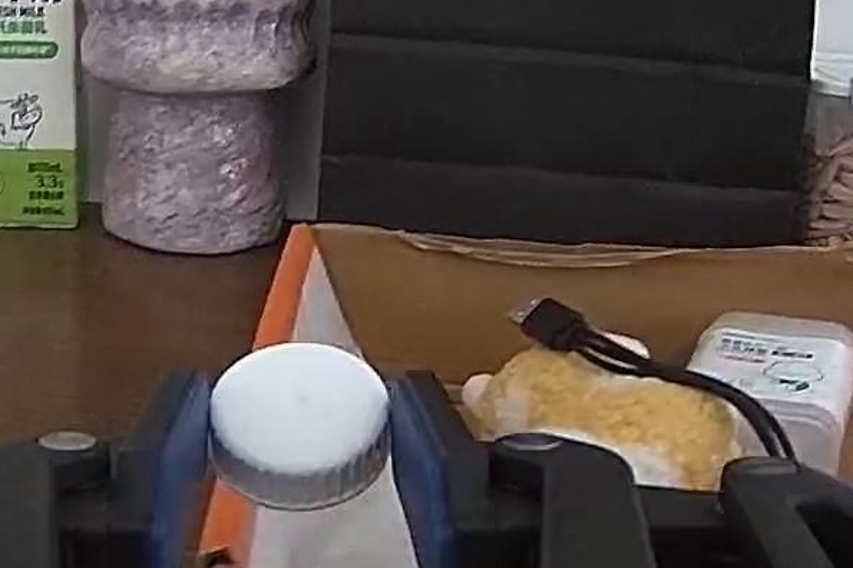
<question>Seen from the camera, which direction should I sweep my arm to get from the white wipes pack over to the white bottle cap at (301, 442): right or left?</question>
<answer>left</answer>
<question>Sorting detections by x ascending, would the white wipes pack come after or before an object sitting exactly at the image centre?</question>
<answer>after</answer>
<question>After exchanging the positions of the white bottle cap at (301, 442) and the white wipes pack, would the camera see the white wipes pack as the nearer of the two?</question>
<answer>yes</answer>
